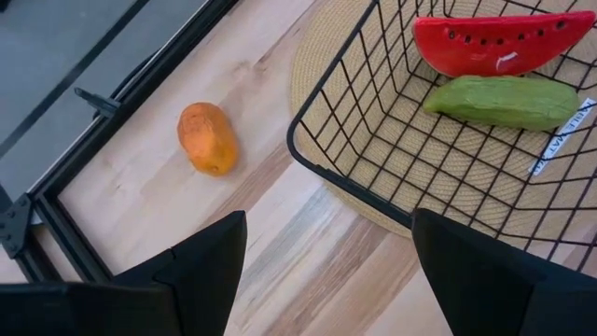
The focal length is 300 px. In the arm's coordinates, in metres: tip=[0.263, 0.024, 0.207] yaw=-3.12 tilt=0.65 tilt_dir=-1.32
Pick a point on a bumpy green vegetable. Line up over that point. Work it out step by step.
Bumpy green vegetable: pixel (510, 102)
Spot straight below the gripper: (348, 246)
Error right in the picture ≈ 0.157 m
Error up in the picture ≈ 0.126 m
Picture right, in the arm's axes = (cos(yaw), sin(yaw)) = (cos(-3.12), sin(-3.12)) = (-1.000, -0.022)
Picture up, in the arm's axes = (-sin(yaw), cos(yaw)) = (0.022, -1.000)
Move = error right × picture right + error up × picture up = 0.157 × (-1.000, -0.022) + 0.126 × (0.022, -1.000) = (-0.154, -0.129) m
New position = tip + move = (0.263, 0.024) + (-0.154, -0.129) = (0.109, -0.105) m
Length of the move = √((-0.154)² + (-0.129)²) = 0.201 m
Lined up already (within 0.02 m)? 0.201 ≥ 0.02, so no
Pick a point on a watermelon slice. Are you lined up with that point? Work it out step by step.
Watermelon slice: pixel (500, 46)
Spot straight below the gripper: (348, 246)
Error right in the picture ≈ 0.154 m
Error up in the picture ≈ 0.181 m
Picture right, in the arm's axes = (cos(yaw), sin(yaw)) = (cos(-3.12), sin(-3.12)) = (-1.000, -0.022)
Picture up, in the arm's axes = (-sin(yaw), cos(yaw)) = (0.022, -1.000)
Move = error right × picture right + error up × picture up = 0.154 × (-1.000, -0.022) + 0.181 × (0.022, -1.000) = (-0.150, -0.184) m
New position = tip + move = (0.263, 0.024) + (-0.150, -0.184) = (0.113, -0.160) m
Length of the move = √((-0.150)² + (-0.184)²) = 0.237 m
Lined up (within 0.02 m)? 0.237 ≥ 0.02, so no
